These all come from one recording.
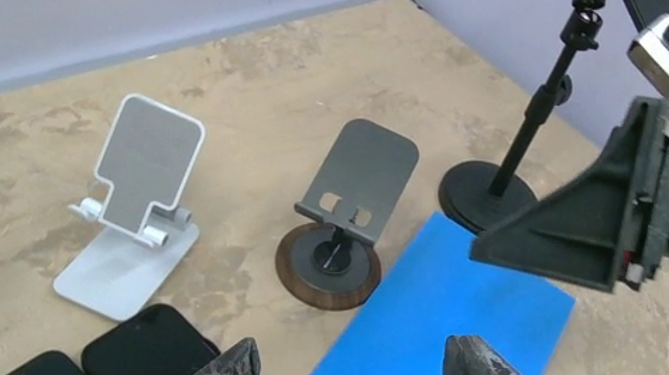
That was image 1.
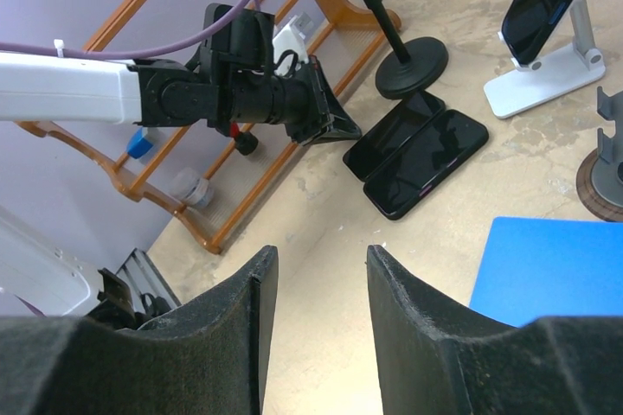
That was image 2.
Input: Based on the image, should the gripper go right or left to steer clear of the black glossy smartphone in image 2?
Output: Left.
